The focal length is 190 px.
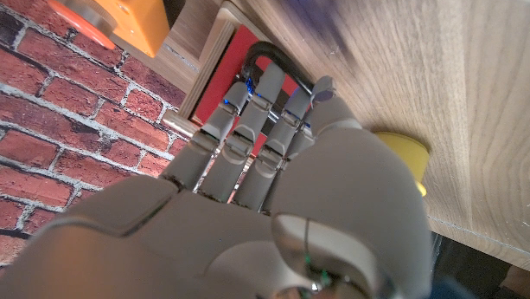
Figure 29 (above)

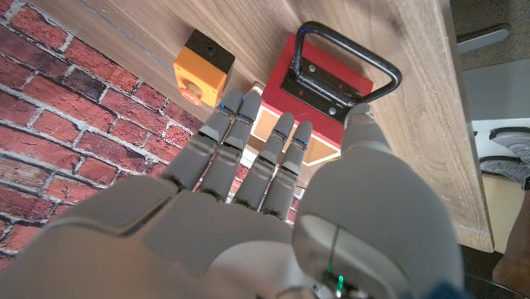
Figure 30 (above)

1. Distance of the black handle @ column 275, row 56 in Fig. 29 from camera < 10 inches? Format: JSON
{"value": true}
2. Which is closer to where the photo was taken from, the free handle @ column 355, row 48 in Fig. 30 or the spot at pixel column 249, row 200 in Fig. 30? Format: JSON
{"value": "spot at pixel column 249, row 200 in Fig. 30"}
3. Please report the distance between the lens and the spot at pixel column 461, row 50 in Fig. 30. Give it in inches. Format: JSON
{"value_in": 35}
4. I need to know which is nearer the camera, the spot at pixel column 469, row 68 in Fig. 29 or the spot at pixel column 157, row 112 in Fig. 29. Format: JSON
{"value": "spot at pixel column 469, row 68 in Fig. 29"}
